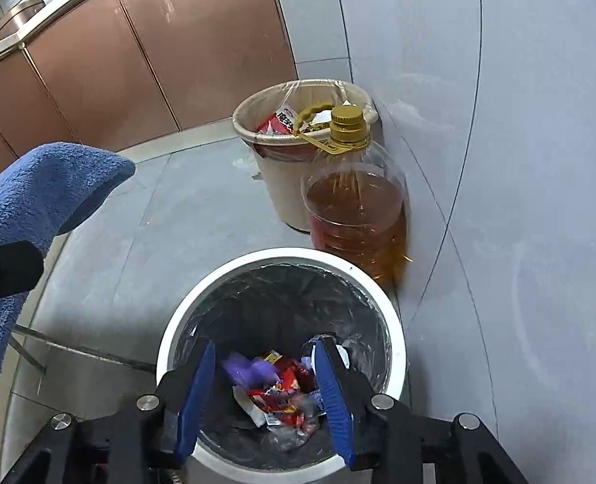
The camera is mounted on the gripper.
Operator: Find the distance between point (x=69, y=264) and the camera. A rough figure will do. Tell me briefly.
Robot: Roughly 31 in.
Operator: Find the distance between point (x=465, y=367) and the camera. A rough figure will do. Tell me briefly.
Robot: Roughly 9 in.
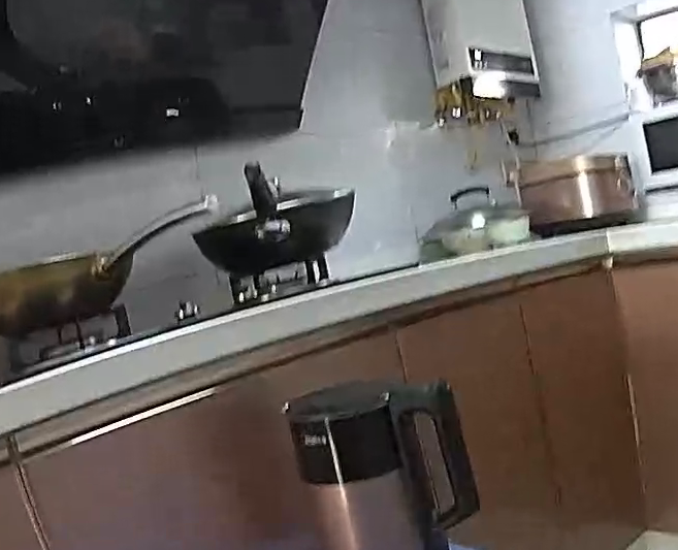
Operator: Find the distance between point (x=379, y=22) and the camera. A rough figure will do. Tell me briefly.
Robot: Roughly 68 in.
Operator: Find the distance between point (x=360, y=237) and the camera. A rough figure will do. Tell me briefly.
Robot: Roughly 64 in.
